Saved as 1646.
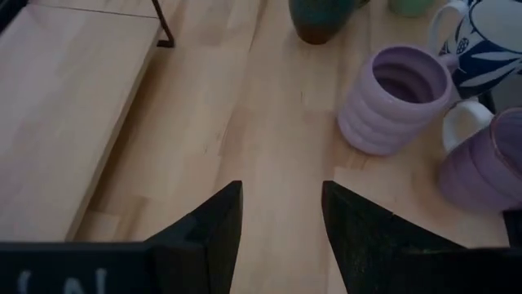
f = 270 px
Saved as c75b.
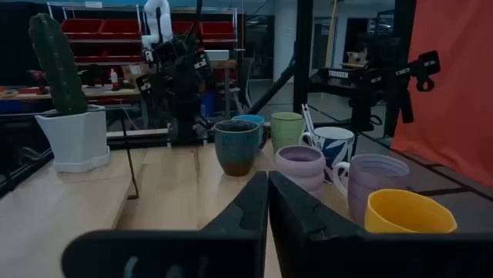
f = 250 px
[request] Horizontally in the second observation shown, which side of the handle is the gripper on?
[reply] left
